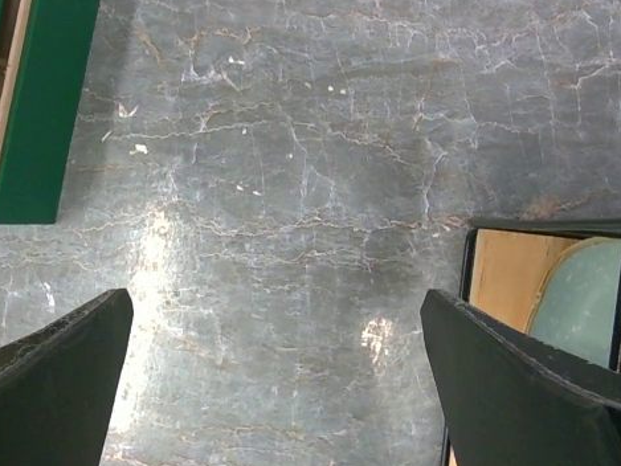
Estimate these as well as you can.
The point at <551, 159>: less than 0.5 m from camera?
yes

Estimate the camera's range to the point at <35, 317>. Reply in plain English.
The camera is 0.308 m from the point at <35, 317>.

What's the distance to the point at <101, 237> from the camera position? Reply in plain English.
Approximately 0.306 m.

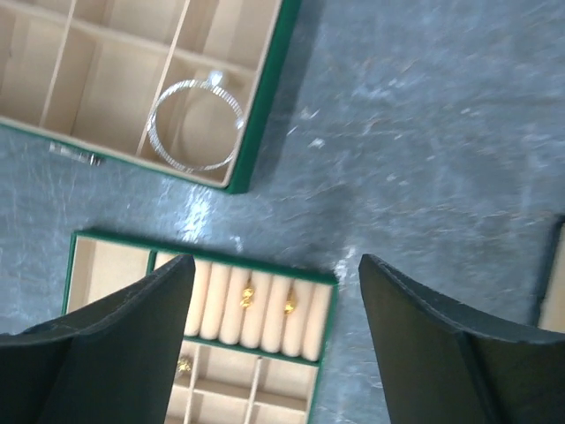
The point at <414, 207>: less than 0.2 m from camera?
no

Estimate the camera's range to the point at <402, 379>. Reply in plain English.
The camera is 0.098 m from the point at <402, 379>.

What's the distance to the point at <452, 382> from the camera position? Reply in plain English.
Approximately 0.070 m.

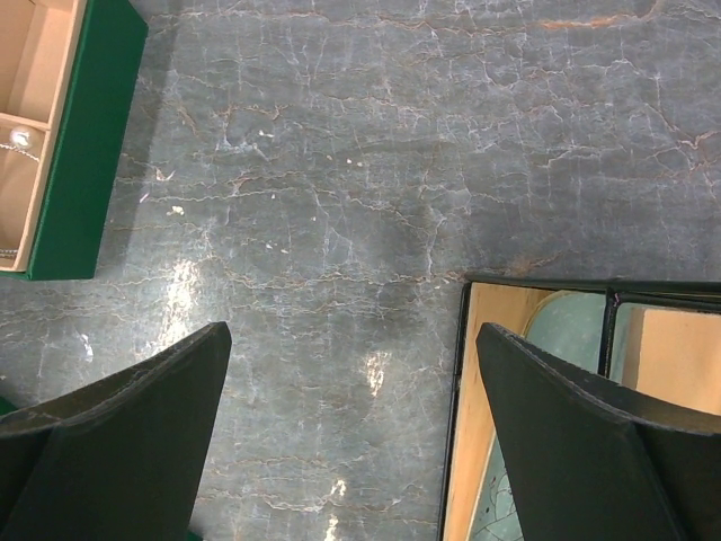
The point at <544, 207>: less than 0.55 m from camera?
yes

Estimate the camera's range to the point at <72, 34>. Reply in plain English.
The camera is 0.224 m from the point at <72, 34>.

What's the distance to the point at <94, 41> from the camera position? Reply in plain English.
Approximately 0.237 m.

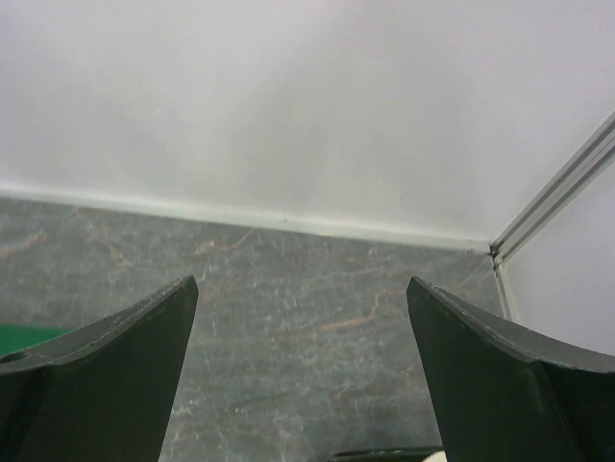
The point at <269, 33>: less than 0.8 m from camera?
yes

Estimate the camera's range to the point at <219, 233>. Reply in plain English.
The camera is 0.637 m from the point at <219, 233>.

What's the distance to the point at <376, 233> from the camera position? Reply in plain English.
Approximately 0.666 m.

